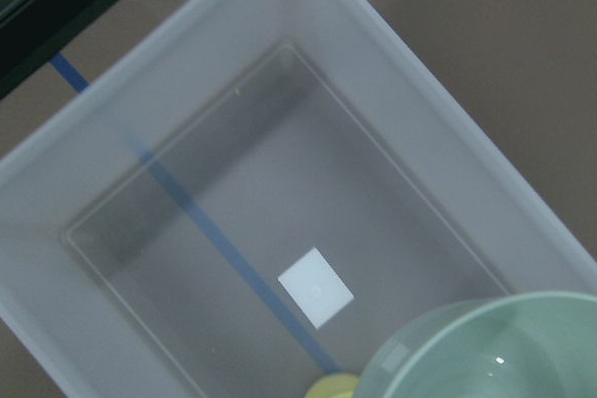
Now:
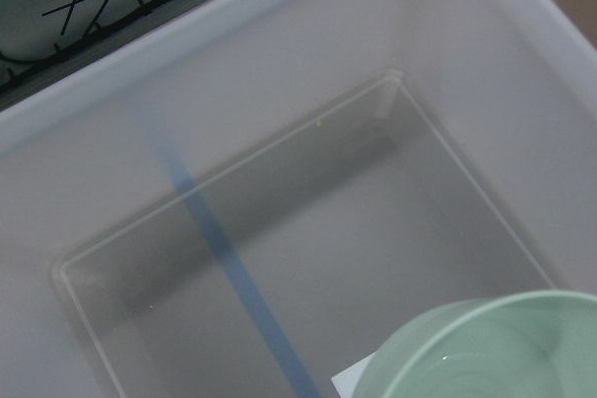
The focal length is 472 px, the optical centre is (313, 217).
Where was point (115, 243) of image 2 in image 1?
[102, 209]
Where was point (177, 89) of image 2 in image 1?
[131, 98]
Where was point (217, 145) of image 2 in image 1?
[164, 124]
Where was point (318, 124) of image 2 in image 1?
[237, 92]
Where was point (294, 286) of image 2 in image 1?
[242, 217]
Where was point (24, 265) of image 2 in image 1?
[42, 238]
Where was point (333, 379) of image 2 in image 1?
[280, 274]
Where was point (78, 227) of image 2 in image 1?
[73, 204]
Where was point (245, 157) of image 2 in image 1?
[186, 128]
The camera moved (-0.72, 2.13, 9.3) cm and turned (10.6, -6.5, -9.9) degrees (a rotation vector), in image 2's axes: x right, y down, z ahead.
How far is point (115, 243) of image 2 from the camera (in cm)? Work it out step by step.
In image 1: (102, 209)
Lens distortion: small
Corrected for the turn = (102, 209) rotated by (-10.6, 6.5, 9.9) degrees = (159, 265)
Parallax in x = 159 - 115 = 44 px
Pixels from centre = 159 - 313 = -154 px
Depth = (focal length * move right - pixels from centre * move ahead) / parallax = (472 * (-0.72) - (-154) * 9.3) / 44 = (-339.84 - (-1432.2)) / 44 = 1092.36 / 44 = 24.8 cm
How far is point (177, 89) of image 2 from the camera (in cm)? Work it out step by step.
In image 1: (131, 98)
Lens distortion: small
Corrected for the turn = (131, 98) rotated by (-10.6, 6.5, 9.9) degrees = (209, 167)
Parallax in y = 167 - 89 = 78 px
Pixels from centre = 167 - 217 = -50 px
Depth = (focal length * move down - pixels from centre * move ahead) / parallax = (472 * 2.13 - (-50) * 9.3) / 78 = (1005.36 - (-465)) / 78 = 1470.36 / 78 = 18.9 cm
